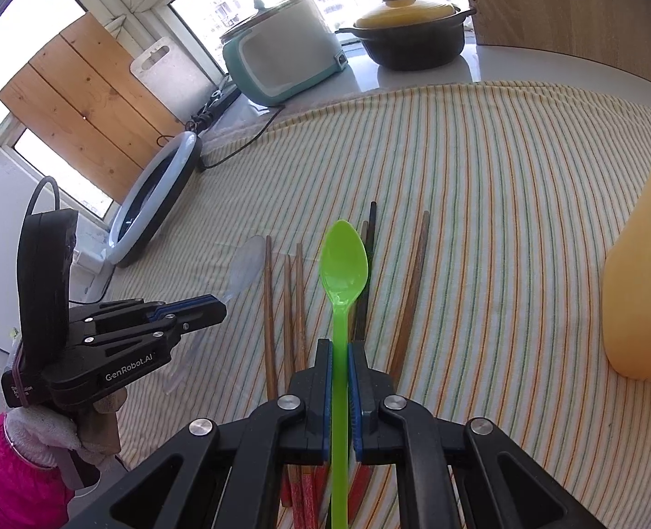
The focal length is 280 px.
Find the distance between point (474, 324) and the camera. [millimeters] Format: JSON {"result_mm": 151}
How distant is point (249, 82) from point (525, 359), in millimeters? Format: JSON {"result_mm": 436}
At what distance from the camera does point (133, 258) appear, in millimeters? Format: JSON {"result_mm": 340}
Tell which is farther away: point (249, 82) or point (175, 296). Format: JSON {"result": "point (249, 82)"}
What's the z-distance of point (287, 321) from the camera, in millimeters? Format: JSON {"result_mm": 201}
